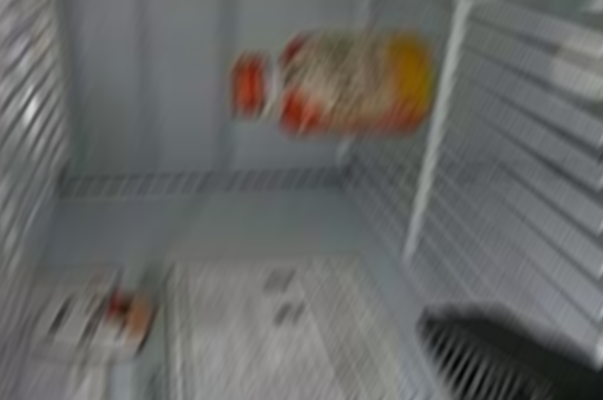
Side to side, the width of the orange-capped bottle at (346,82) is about 6.3 centimetres.
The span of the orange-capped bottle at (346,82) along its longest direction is 13.1 centimetres.
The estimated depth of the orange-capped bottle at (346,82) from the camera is 33.0 centimetres.
